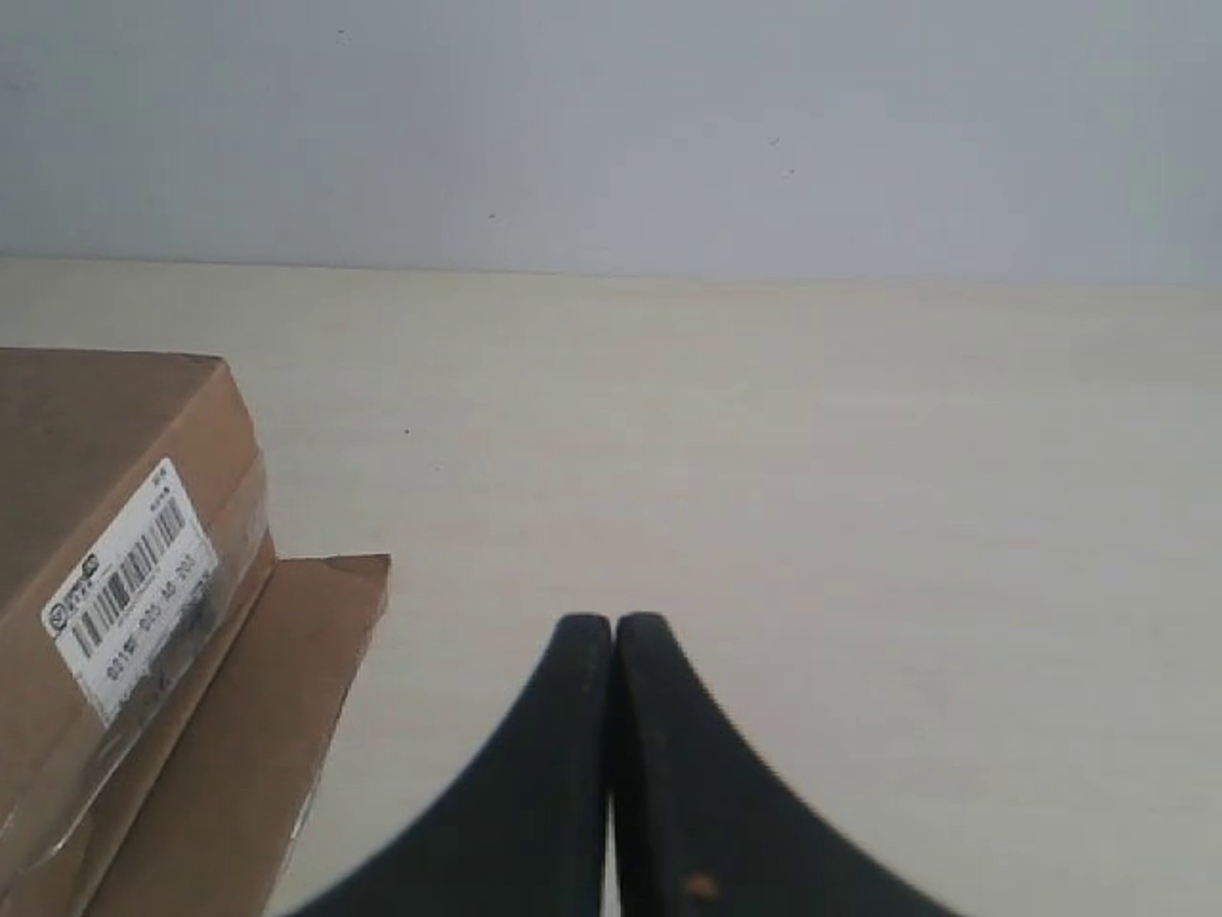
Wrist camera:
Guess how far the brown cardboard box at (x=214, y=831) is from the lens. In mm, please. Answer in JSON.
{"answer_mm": 307}
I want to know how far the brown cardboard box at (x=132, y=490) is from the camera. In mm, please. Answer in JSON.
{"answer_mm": 297}
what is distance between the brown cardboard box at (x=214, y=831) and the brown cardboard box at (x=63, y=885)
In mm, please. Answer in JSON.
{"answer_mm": 47}
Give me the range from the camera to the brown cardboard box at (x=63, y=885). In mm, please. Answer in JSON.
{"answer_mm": 269}
